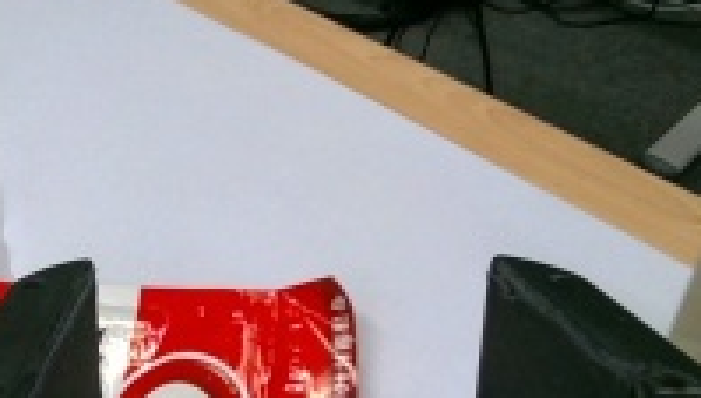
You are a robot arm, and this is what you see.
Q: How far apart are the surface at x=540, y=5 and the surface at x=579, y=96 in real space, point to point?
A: 34 centimeters
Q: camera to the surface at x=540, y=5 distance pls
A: 188 centimeters
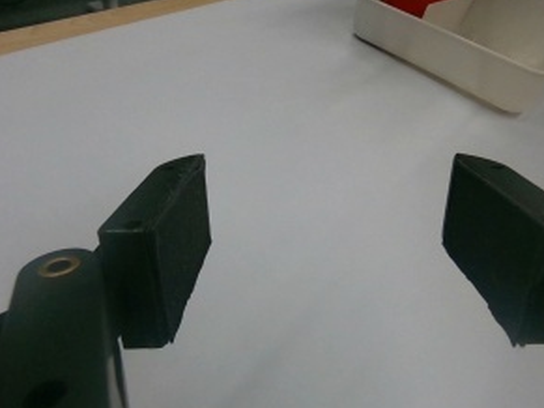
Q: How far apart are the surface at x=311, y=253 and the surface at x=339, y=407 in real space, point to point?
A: 9 centimeters
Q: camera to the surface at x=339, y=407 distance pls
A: 18 centimeters
